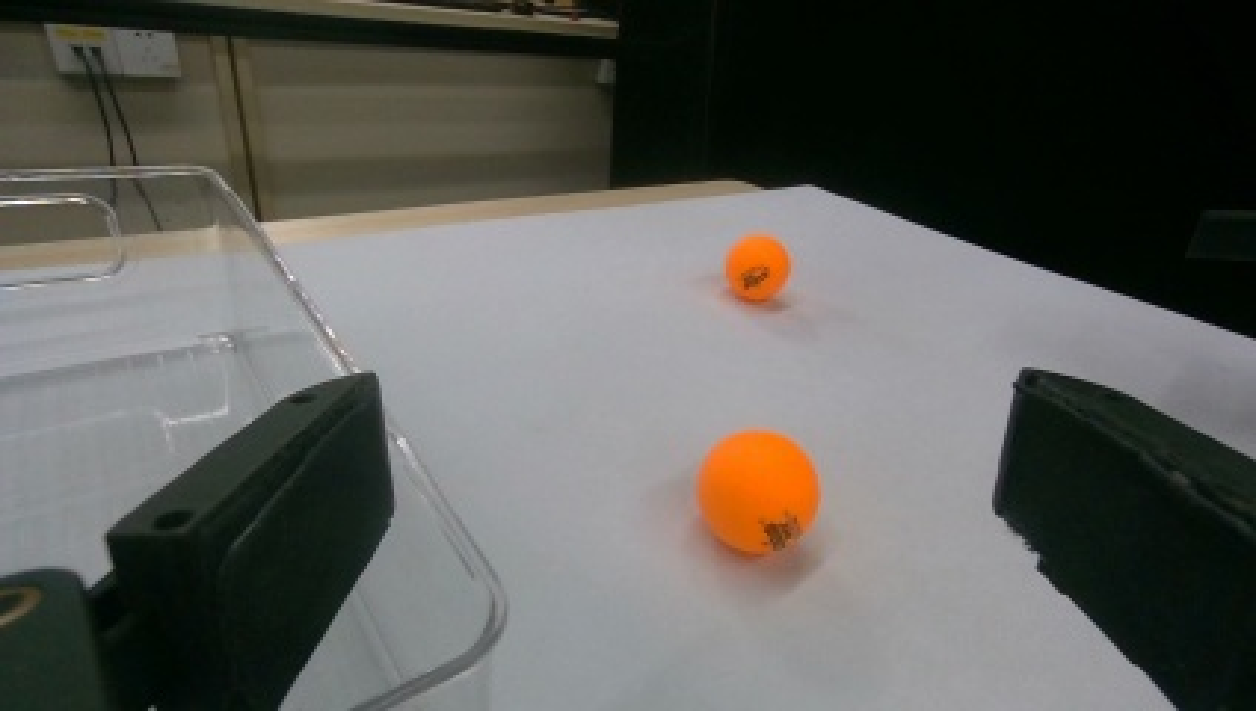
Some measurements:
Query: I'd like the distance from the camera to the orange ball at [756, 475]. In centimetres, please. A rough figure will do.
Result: 20 cm
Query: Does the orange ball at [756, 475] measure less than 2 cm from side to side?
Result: no
